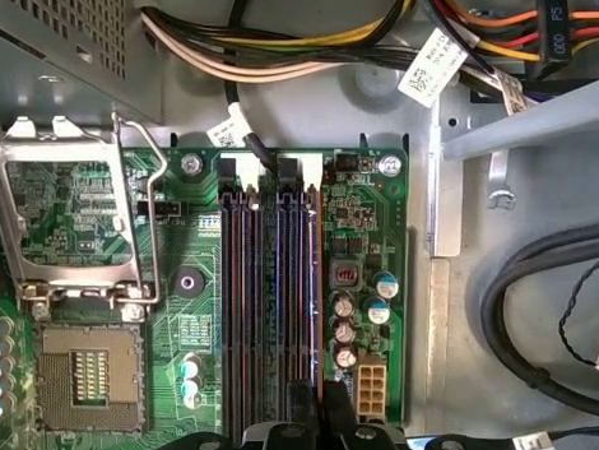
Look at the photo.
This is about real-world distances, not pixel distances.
distance from point (65,297) to point (135,22) is roughly four inches
The camera sees the processor socket located at (93,375) at a depth of seven inches.
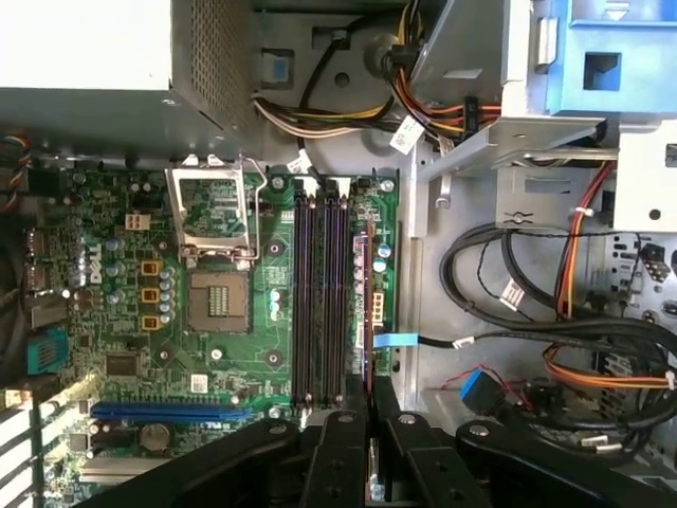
distance from point (560,413) to the green motherboard located at (211,360) is roughly nine inches
The camera sees point (212,304) at a depth of eleven inches.
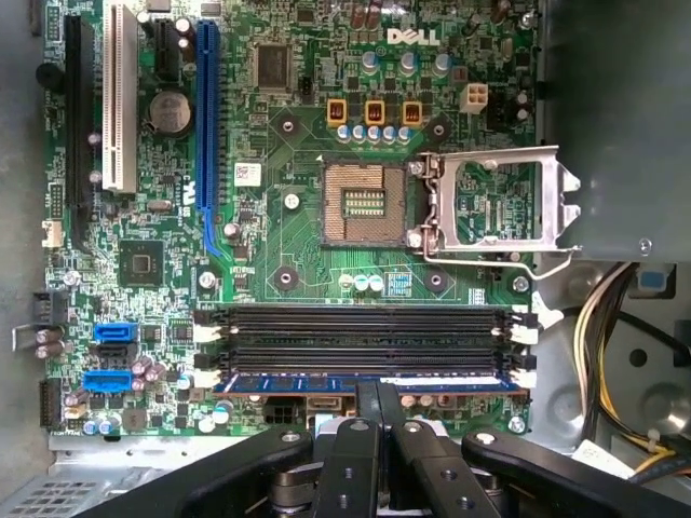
distance from the open processor socket located at (366,202) to the ram located at (281,381) is roughly four inches
The camera sees the open processor socket located at (366,202) at a depth of eight inches.
